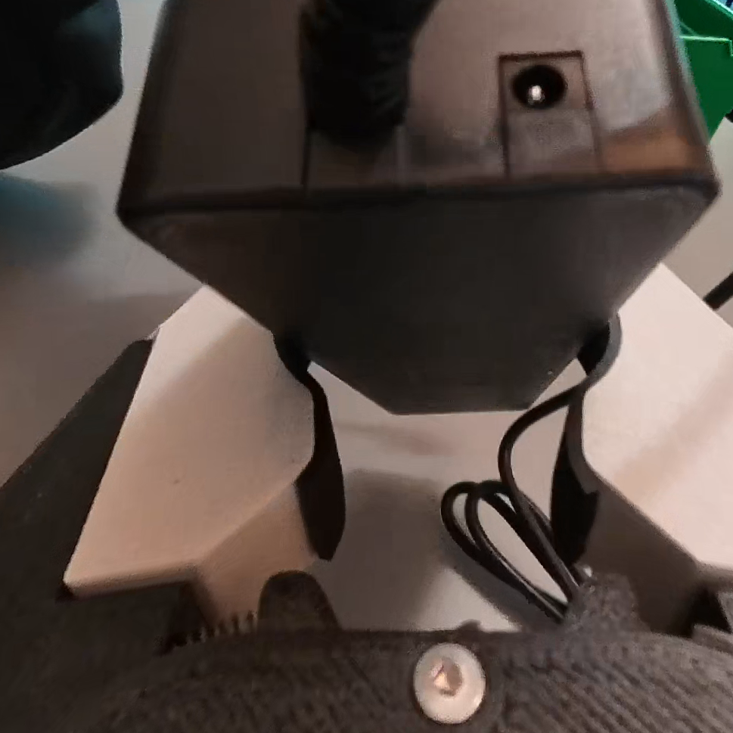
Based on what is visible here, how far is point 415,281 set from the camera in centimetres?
6.6

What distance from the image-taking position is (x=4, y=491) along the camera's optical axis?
78 millimetres

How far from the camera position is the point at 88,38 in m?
0.25

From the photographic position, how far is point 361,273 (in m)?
0.06

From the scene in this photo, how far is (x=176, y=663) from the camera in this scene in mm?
59

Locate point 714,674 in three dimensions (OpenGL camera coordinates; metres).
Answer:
(0.029, -0.025, -0.052)

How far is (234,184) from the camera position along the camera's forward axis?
50 mm

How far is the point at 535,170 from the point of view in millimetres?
46

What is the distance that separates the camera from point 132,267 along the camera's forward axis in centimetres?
31.5

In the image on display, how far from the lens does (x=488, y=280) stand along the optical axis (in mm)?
65
